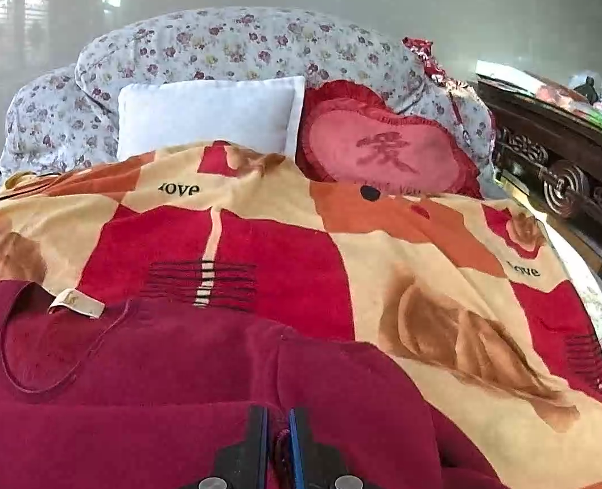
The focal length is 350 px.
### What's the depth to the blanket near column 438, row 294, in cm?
33.7 centimetres

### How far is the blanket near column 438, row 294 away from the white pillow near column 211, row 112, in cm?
56.5 centimetres

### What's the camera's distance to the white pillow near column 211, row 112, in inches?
26.6 inches

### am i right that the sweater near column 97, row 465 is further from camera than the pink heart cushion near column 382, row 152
no

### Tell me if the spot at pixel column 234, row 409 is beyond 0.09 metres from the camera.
yes

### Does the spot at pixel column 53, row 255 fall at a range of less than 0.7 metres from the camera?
yes

